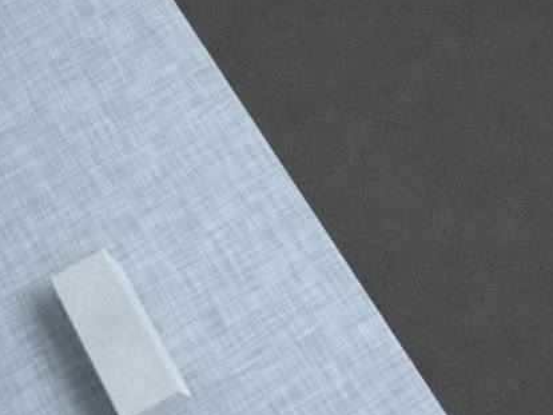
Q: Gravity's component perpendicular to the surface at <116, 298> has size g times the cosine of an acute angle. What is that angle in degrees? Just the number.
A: 0
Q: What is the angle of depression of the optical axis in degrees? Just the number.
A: 72
